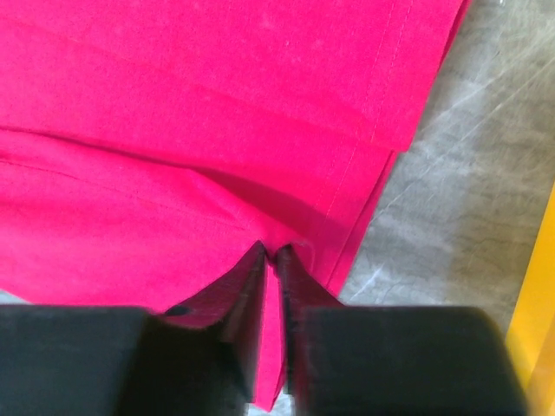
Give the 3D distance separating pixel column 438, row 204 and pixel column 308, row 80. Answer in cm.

About 7.9 centimetres

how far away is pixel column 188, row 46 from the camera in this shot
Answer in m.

About 0.146 metres

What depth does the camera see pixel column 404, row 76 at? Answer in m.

About 0.132 metres

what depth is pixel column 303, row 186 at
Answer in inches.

About 6.4 inches

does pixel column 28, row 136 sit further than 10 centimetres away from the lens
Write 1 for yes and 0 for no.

1

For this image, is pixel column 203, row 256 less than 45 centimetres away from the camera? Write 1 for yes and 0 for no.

1

